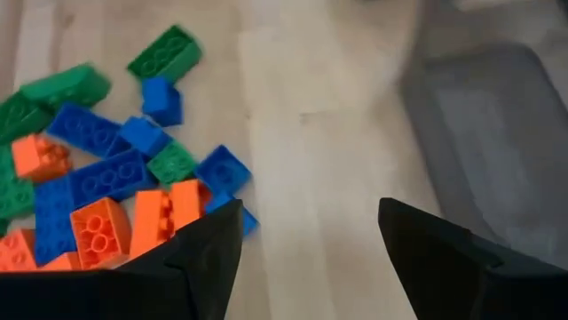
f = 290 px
On a mirror-reversed display of this view, which side of the orange block at 42,164 would the blue block at 162,108 show up on, right or left? left
To tow the orange block at 42,164 further from the centre of the photo, which side of it should the rope be tied to, left or right? left
Suppose the planner mirrors the frame horizontally. Which side, left or right, holds the blue block at 162,108? right
